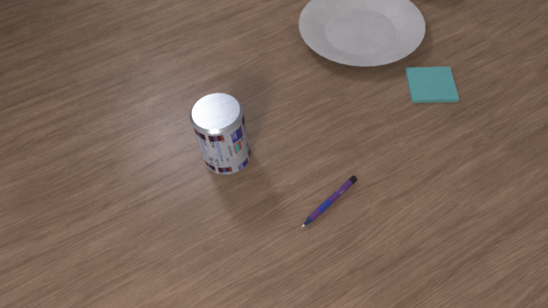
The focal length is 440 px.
**Question:** what depth is the plate at <361, 25> at
Report lengths in centimeters. No need to be exact. Answer in JSON.
**Answer:** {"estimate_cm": 85}

**Question:** What distance is there between the can at <221, 133> and the plate at <361, 25> in centimeters? No need to be exact. Answer in JSON.
**Answer:** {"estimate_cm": 42}

**Question:** The tile at <431, 84> is how far from the camera in centimeters? No need to be exact. Answer in JSON.
**Answer:** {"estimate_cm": 74}

**Question:** Give an estimate of the distance between the tile at <431, 84> and the pen at <330, 200>. Report lengths in centimeters. No need to be exact. Answer in JSON.
**Answer:** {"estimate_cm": 29}

**Question:** the can at <221, 133> vs the spot at <345, 133>, which is further away
Answer in JSON.
**Answer:** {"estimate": "spot at <345, 133>"}

**Question:** By what amount is the spot at <98, 136> deeper than the spot at <249, 306> in centimeters? No need to be exact. Answer in JSON.
**Answer:** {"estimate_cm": 18}

**Question:** Tell which is farther away: the pen at <330, 200> or the spot at <354, 10>. Answer in JSON.
**Answer:** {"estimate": "spot at <354, 10>"}

**Question:** The spot at <240, 97> nearer to the lens than the spot at <325, 173>? Answer in JSON.
**Answer:** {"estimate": false}

